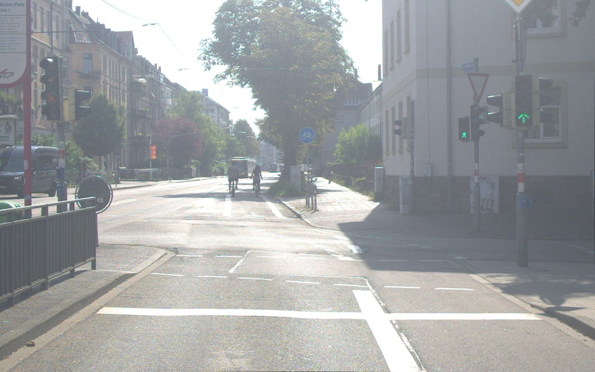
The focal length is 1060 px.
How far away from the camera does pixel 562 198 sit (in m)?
28.9

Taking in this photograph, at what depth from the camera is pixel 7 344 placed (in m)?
8.50

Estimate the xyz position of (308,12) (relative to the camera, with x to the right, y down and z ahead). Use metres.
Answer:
(0.74, -9.55, 60.18)

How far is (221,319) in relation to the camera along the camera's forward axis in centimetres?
1085

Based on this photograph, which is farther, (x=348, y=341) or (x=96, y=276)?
(x=96, y=276)

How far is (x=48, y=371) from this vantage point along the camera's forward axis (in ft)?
26.3

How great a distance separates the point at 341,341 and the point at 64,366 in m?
2.71

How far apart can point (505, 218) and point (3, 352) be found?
21222mm

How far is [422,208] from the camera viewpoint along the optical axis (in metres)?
30.5

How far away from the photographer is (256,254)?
61.6 ft

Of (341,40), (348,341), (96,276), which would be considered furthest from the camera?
(341,40)

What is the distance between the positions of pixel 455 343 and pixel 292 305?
9.22ft

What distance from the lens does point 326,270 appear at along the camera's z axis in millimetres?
16340

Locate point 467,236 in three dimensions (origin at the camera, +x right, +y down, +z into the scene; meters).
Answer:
(4.06, 1.26, 25.07)

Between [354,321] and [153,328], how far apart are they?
83.5 inches

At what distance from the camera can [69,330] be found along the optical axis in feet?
32.8

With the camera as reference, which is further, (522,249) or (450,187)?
(450,187)

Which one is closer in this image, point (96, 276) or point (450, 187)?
point (96, 276)

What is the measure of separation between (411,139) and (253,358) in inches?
1082

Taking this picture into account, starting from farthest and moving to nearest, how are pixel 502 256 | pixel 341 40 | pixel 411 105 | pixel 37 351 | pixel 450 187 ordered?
pixel 341 40 → pixel 411 105 → pixel 450 187 → pixel 502 256 → pixel 37 351

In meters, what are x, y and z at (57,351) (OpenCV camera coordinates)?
(-2.00, 1.41, 8.92)

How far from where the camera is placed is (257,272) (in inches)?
628

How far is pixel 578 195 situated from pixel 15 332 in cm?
2203
